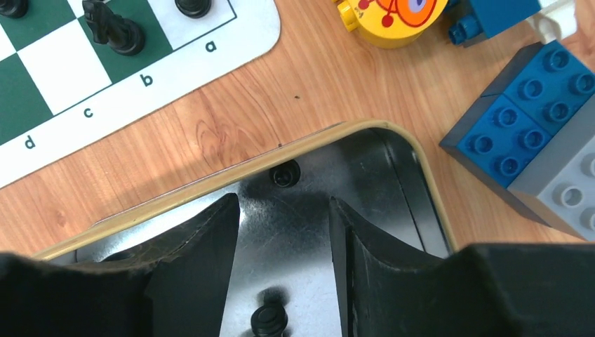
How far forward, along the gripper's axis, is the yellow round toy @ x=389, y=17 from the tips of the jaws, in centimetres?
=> Roughly 4.1 centimetres
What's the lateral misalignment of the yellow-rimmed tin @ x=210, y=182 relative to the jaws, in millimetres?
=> Left: 24 millimetres
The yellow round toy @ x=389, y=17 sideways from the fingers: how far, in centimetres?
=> Right: 4.4 centimetres
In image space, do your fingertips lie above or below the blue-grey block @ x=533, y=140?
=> Below
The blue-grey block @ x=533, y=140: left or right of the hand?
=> Right
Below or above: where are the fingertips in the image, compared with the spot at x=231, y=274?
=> Above
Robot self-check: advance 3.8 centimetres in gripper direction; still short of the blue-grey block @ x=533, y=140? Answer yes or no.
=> No
